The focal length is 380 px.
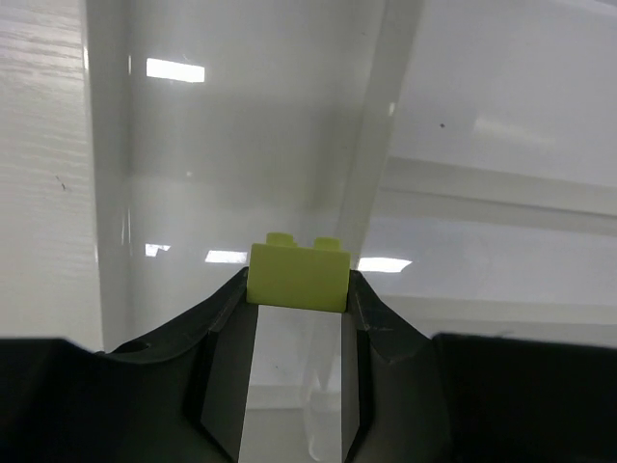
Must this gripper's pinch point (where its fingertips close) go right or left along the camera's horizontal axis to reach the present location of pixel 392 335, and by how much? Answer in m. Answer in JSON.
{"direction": "right", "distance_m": 0.024}

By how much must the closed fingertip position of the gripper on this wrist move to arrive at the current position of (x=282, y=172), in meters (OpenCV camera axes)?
(-0.006, -0.047, 0.032)

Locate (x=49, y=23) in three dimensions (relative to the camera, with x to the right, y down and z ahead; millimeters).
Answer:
(-98, -80, 142)

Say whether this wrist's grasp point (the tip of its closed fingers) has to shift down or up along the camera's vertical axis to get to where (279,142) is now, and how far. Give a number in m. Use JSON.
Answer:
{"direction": "up", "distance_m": 0.059}

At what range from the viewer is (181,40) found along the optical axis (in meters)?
0.15

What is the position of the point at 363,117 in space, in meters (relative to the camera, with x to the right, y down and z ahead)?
(0.026, -0.054, 0.175)

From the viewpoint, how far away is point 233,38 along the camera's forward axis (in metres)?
0.15

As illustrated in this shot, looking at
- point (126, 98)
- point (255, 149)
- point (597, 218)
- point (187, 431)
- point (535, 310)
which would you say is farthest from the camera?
point (535, 310)

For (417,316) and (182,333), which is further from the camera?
(417,316)

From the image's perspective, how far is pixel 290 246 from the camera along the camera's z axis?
0.399 feet

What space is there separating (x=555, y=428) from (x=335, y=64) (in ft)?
0.53

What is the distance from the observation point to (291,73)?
16.2 cm

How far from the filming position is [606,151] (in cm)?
20.5

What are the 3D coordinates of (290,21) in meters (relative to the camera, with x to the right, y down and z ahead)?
(-0.007, -0.087, 0.153)

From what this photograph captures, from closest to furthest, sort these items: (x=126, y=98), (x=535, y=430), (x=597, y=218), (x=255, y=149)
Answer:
1. (x=535, y=430)
2. (x=126, y=98)
3. (x=255, y=149)
4. (x=597, y=218)

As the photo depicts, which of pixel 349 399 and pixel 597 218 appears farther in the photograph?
pixel 597 218

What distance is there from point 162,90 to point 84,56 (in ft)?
0.10

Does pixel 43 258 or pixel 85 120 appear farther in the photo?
pixel 43 258

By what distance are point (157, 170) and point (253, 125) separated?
0.157 feet

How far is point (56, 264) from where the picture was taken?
0.607 feet

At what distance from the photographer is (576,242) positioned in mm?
230

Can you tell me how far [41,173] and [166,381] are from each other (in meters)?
0.15

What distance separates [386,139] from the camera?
0.18 m

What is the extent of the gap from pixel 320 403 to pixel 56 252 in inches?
7.25

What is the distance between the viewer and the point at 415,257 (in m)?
0.21

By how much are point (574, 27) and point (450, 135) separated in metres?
0.07

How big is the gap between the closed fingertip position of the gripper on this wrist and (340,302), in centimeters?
3.5
